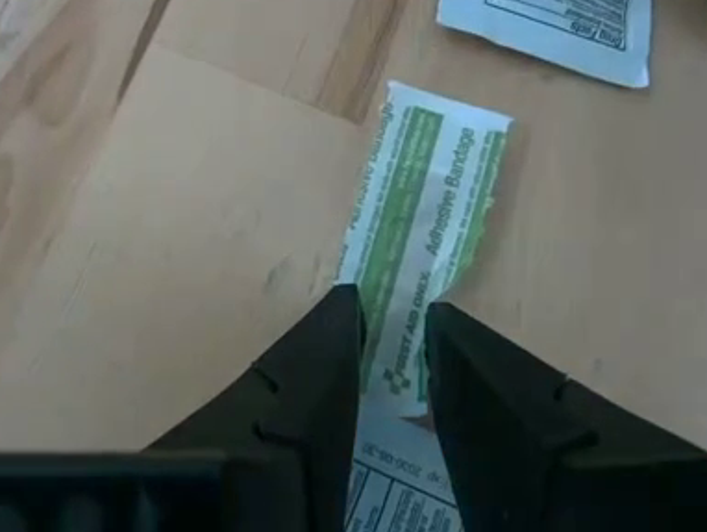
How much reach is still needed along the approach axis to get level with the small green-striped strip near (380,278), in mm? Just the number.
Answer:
10
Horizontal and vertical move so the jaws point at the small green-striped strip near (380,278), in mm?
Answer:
left by 0, up by 5
